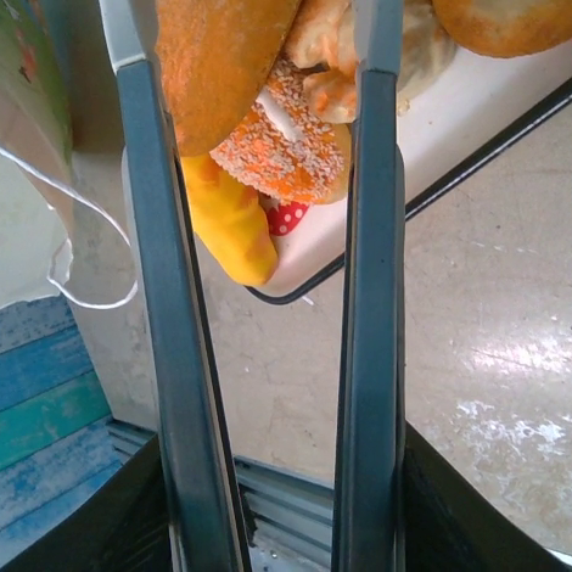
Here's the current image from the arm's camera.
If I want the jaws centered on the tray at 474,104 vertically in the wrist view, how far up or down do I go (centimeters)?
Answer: up: 4.7 cm
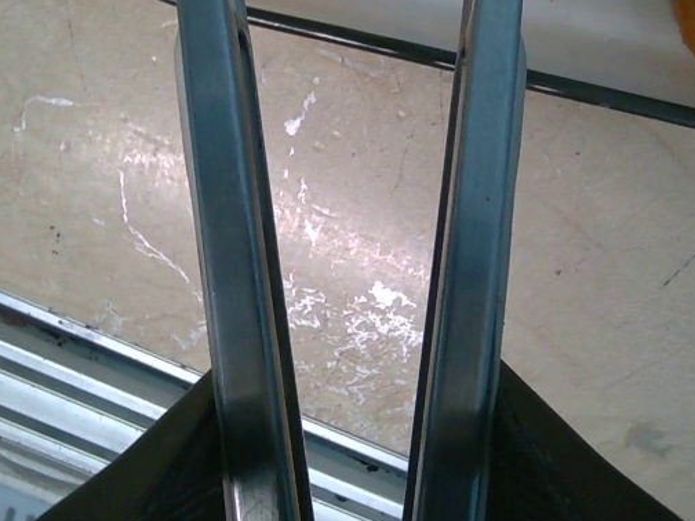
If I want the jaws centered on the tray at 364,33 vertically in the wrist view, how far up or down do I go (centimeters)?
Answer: up: 3.6 cm
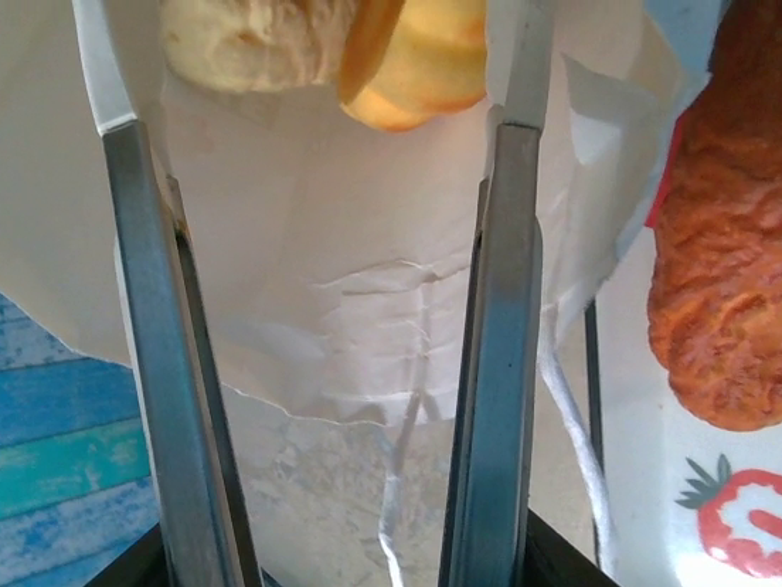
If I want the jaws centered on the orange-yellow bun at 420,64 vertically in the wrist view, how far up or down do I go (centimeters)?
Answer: up: 6.8 cm
